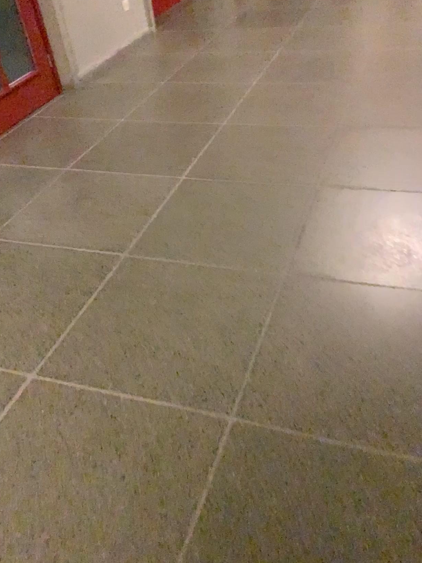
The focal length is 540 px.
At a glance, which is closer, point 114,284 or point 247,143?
point 114,284

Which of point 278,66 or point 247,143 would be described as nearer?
point 247,143

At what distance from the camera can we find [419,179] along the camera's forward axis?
8.20ft

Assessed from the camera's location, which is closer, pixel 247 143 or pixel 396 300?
pixel 396 300

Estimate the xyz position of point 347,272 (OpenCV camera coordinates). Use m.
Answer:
(0.51, -0.04, 2.03)

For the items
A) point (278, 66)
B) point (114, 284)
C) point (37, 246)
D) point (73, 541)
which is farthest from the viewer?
point (278, 66)

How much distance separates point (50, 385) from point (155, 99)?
2524 mm

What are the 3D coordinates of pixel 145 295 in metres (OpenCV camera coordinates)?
(-0.25, 0.05, 2.06)

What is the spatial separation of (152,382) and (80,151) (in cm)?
190

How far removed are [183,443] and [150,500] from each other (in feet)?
0.59

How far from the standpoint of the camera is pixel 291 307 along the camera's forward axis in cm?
191

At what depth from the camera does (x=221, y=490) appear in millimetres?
1411

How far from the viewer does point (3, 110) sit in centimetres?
344

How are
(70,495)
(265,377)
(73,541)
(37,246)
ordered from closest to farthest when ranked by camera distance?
(73,541) < (70,495) < (265,377) < (37,246)

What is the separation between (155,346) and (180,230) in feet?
2.26

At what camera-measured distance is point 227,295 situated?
200cm

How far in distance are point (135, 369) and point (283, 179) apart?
51.4 inches

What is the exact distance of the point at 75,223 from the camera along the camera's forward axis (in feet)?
8.31

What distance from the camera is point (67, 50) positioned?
3.88 metres

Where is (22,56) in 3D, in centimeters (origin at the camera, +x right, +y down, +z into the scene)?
(-127, -151, 361)

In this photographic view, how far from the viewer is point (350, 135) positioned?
9.59 ft

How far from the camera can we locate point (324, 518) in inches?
52.0

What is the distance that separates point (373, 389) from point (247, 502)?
0.50 metres
